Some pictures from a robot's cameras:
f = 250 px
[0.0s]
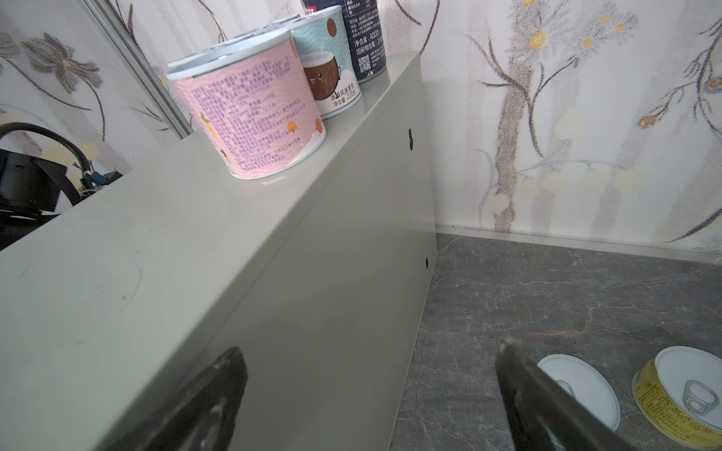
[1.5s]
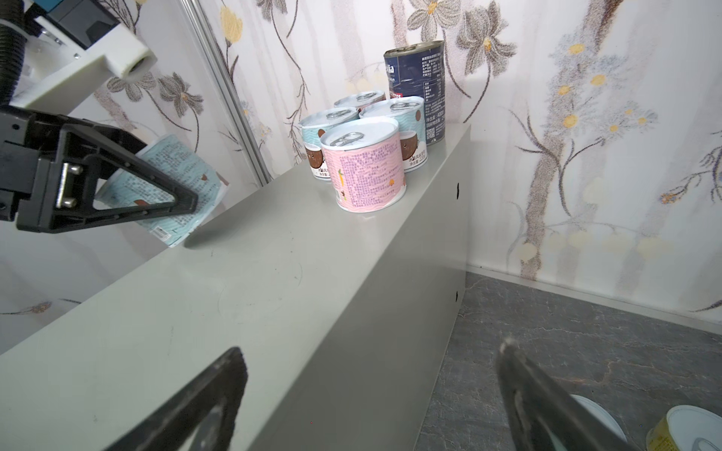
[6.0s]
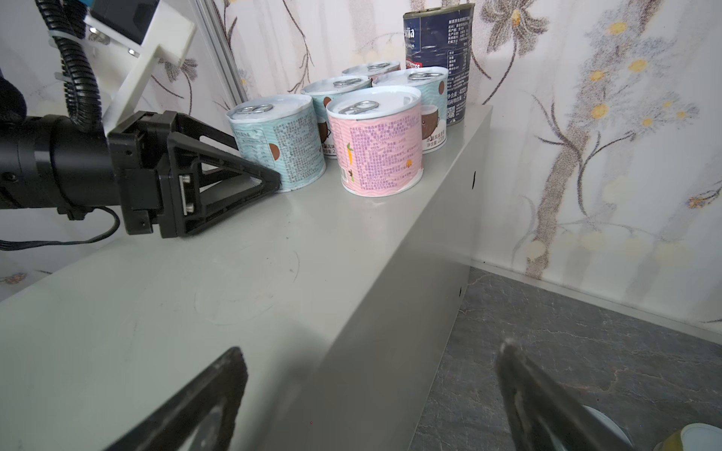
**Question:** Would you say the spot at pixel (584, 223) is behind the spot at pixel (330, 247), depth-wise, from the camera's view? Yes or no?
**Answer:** Yes.

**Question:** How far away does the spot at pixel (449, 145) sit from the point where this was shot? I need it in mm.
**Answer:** ~265 mm.

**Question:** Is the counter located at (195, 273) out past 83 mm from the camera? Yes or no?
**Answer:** Yes.

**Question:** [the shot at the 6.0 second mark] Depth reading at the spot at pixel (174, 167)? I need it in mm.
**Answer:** ~166 mm.

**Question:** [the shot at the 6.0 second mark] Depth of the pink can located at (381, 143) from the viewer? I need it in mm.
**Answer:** ~182 mm.

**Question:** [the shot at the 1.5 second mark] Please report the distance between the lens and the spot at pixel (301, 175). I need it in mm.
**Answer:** ~345 mm.

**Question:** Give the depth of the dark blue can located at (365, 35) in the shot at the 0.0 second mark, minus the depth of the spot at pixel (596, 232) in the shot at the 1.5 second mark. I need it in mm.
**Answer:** -244 mm.

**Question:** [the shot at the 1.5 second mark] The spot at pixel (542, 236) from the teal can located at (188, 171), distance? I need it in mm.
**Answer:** ~614 mm.

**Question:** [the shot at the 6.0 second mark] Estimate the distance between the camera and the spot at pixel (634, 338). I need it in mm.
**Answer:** ~430 mm.

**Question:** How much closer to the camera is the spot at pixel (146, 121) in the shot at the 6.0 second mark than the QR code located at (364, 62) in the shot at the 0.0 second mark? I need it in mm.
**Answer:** 59 mm.

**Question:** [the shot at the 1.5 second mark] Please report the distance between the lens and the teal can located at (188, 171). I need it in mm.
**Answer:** ~226 mm.

